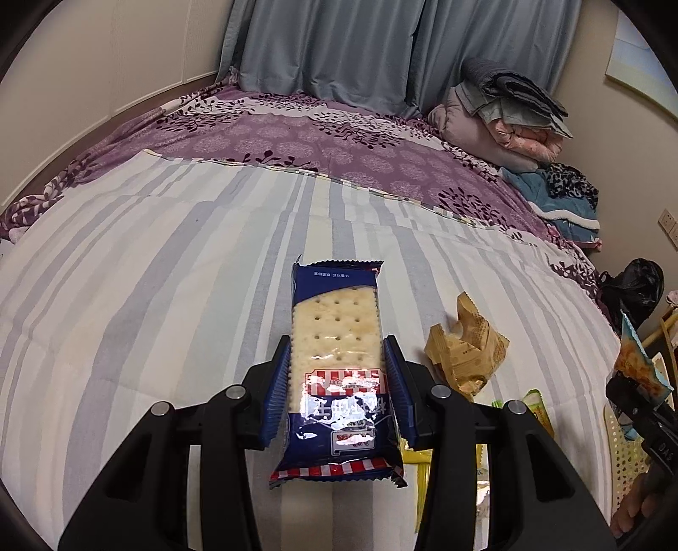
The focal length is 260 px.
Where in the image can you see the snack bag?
[639,368]

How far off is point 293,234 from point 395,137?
809mm

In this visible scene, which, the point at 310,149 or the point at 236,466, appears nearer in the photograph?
the point at 236,466

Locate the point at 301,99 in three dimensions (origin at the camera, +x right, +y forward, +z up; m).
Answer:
(-0.160, 1.001, 0.828)

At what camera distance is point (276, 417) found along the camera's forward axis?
79 millimetres

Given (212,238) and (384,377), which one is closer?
(384,377)

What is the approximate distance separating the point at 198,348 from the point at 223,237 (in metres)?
0.143

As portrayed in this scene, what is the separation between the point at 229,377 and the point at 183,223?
21.0 centimetres

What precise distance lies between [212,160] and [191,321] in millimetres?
452

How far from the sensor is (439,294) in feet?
0.895

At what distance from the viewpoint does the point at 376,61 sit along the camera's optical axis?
927 mm

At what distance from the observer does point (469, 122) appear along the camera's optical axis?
3.140 ft

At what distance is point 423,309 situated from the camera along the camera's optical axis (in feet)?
0.822

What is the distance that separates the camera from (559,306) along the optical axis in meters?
0.327

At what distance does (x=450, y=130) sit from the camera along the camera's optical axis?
1.001m

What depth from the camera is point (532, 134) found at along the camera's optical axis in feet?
2.799

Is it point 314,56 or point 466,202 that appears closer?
point 466,202

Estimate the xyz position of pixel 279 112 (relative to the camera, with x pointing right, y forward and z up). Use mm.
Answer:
(-209, 805, 607)

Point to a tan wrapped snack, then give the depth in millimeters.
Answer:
(466, 352), 176 millimeters
